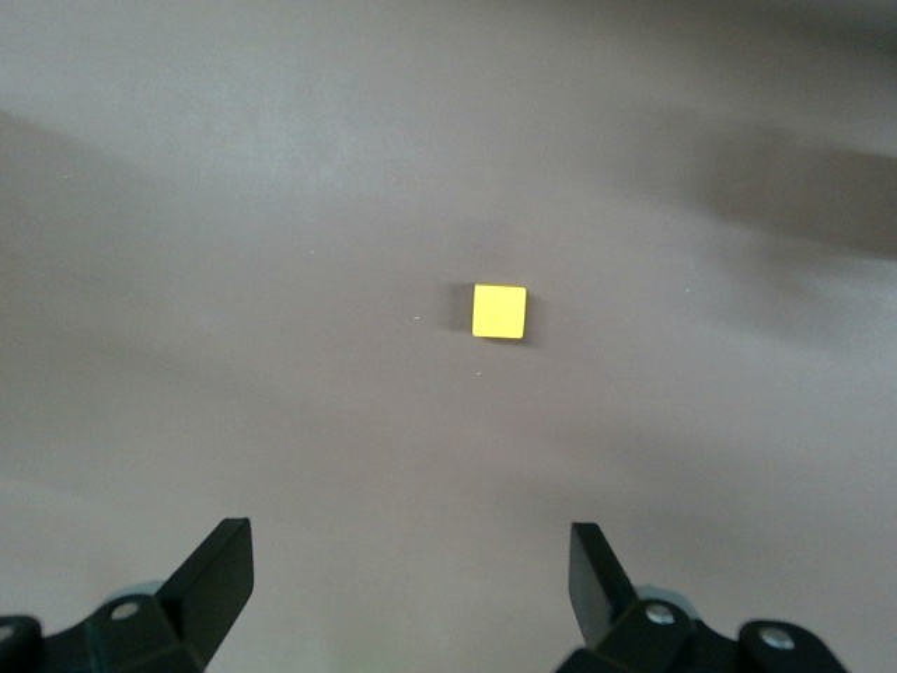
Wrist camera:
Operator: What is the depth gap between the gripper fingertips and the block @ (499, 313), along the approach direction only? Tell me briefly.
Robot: About 367 millimeters along the axis.
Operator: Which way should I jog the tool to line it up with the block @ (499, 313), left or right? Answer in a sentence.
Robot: For the block @ (499, 313), it's right.
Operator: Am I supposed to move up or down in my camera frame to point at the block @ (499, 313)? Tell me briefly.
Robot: Up in the wrist-cam view.
